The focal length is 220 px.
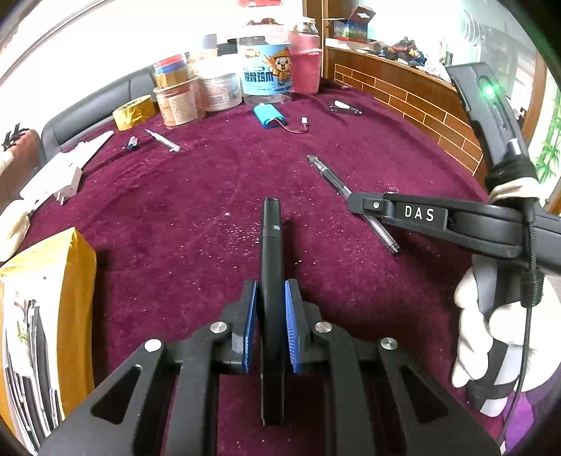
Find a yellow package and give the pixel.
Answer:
(53,298)

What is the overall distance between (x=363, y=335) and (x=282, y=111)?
351 millimetres

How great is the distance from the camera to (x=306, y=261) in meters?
0.16

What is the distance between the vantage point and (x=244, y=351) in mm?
66

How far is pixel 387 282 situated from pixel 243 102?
40.6 centimetres

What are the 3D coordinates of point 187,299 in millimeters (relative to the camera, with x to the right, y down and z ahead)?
(-60, 50, 144)

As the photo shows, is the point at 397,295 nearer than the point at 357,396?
No

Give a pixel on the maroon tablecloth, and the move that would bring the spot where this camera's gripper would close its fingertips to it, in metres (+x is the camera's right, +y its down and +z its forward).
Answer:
[175, 196], offset (-0.100, -0.071, 0.084)

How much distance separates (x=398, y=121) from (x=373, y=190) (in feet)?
0.69

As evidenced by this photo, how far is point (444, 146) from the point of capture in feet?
1.97

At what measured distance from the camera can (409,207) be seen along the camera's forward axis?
0.282ft

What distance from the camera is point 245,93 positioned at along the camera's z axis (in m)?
0.35

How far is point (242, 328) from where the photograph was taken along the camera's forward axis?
0.243 feet

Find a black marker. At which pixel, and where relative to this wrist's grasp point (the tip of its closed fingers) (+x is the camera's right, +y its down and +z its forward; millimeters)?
(271, 246), offset (1, -25, 3)

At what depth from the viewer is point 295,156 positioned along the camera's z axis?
247 mm

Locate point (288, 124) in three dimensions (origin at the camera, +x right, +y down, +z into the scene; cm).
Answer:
(2.7, -16.1, 30.2)

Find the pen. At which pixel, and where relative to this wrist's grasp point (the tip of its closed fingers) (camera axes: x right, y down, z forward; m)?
(337, 182), offset (0.067, -0.082, 0.074)

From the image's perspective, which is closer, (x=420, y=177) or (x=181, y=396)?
(x=181, y=396)

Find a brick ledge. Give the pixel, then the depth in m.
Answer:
(421, 105), 0.607 m

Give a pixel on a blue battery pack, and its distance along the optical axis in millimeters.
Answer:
[270, 118], 289 millimeters

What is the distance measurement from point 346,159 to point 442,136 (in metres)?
0.74

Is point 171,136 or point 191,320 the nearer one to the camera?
point 191,320

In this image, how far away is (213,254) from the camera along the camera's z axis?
6.60 inches
